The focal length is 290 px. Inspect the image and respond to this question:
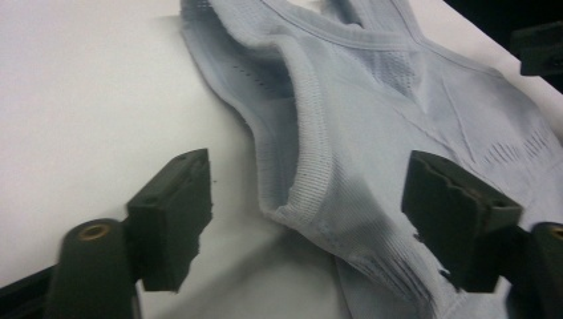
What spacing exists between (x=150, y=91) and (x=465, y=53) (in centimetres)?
36.8

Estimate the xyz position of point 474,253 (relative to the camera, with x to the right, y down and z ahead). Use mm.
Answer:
(48, 23, 72)

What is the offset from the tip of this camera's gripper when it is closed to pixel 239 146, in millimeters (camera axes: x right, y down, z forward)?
(-36, -10, 70)

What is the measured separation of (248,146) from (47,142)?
4.18 inches

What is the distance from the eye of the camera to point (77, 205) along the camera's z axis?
135 mm

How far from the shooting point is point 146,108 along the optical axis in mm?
175

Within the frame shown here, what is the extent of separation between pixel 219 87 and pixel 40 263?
0.444 ft

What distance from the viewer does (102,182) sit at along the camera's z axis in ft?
0.474

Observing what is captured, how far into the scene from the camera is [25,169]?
137 mm

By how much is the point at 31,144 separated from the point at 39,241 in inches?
2.04

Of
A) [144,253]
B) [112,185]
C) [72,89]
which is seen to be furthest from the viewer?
[72,89]

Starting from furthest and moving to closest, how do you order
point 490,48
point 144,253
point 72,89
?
point 490,48
point 72,89
point 144,253

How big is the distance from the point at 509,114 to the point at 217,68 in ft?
0.934

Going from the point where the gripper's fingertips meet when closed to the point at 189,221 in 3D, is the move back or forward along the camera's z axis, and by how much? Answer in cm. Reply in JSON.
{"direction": "back", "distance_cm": 3.1}

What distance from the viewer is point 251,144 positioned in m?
0.186

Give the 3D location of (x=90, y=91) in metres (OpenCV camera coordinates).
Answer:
(-0.113, -0.041, 0.170)

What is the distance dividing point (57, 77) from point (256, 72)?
0.121 m

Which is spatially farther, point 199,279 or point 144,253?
point 199,279

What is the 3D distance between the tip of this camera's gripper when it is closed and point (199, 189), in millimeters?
43

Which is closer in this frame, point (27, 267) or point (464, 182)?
point (464, 182)

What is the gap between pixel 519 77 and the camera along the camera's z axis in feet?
1.189

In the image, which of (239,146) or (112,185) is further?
(239,146)

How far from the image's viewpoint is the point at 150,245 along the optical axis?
0.069m

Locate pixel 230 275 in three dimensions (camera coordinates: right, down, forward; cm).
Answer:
(-2.5, 5.6, 14.0)

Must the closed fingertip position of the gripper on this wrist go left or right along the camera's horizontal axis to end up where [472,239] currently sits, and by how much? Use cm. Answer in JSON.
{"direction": "right", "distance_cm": 3.8}

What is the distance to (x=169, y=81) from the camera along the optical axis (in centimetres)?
19.2

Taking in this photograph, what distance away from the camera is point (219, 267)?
140 millimetres
